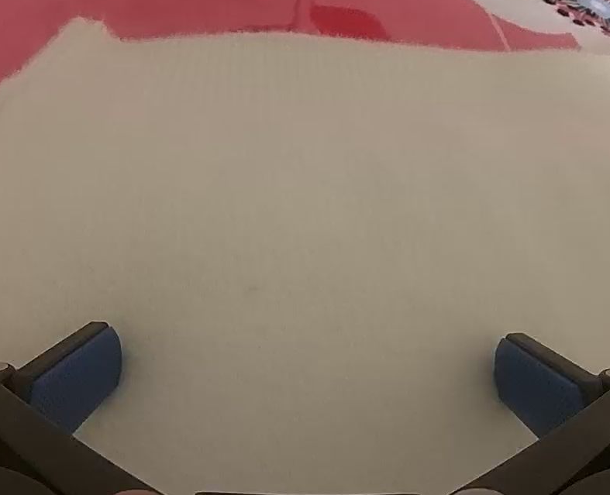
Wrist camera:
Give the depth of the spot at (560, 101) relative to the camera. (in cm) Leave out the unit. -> 25.0
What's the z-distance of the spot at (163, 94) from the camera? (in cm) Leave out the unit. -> 21.5
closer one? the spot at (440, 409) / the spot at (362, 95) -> spot at (440, 409)
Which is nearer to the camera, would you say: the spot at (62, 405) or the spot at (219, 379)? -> spot at (62, 405)
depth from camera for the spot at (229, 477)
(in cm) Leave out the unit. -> 12.9
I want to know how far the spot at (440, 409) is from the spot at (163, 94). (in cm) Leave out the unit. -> 15.2
